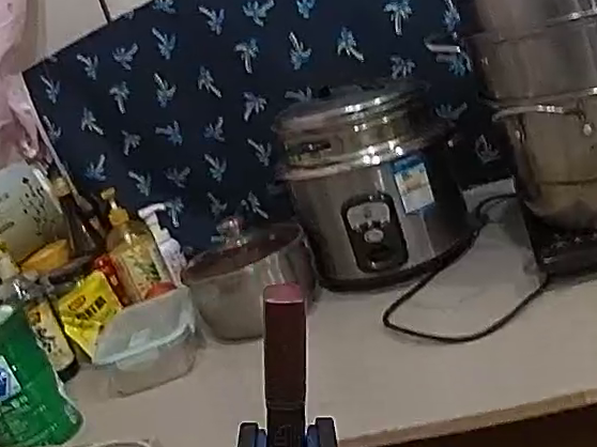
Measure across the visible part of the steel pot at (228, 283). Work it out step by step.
True size ≈ 18.4 cm
Edges: (196, 311), (303, 235)
Apparent size = sqrt((303 - 196)^2 + (311 - 235)^2) = 131 px
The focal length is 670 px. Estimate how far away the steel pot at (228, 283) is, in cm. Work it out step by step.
Distance from the camera = focal length * true size / apparent size = 670 * 18.4 / 131 = 94.1 cm
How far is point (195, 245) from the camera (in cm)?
129.7
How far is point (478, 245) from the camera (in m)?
0.942
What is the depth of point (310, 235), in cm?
93.8
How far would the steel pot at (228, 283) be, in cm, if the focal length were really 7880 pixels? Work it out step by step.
Distance from the camera = focal length * true size / apparent size = 7880 * 18.4 / 131 = 1106.8 cm
